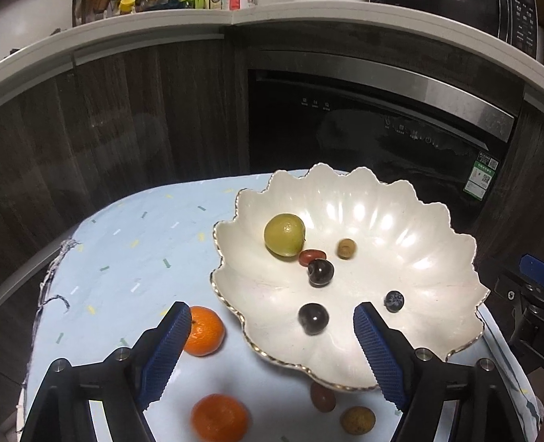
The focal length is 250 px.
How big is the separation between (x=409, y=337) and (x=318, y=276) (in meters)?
0.115

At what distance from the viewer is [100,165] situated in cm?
40.2

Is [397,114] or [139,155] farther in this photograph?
[139,155]

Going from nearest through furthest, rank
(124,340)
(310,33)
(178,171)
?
(124,340) < (310,33) < (178,171)

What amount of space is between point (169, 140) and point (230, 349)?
0.486 meters

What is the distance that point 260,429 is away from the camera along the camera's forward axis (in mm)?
142

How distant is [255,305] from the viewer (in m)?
0.211

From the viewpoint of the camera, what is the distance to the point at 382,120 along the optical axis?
40.4 centimetres

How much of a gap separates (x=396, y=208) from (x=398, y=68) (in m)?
0.259

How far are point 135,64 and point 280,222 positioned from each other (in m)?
0.436

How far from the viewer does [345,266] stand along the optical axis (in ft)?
0.886

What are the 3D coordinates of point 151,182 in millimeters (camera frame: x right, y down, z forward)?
(-287, -95, 528)

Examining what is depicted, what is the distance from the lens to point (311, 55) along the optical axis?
41.6 cm

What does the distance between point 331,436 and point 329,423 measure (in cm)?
1.3

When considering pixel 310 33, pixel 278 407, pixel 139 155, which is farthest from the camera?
pixel 139 155

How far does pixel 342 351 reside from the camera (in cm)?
18.9

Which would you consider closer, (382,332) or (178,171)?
(382,332)

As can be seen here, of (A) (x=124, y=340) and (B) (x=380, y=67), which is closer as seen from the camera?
(A) (x=124, y=340)

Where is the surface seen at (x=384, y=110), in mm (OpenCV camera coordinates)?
(210, -210, 390)

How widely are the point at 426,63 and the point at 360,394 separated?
475 mm

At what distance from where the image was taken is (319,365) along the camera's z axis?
16.6 cm

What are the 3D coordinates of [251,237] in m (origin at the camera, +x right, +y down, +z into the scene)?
(-0.023, 0.018, 0.270)

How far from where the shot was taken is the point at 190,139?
561 millimetres
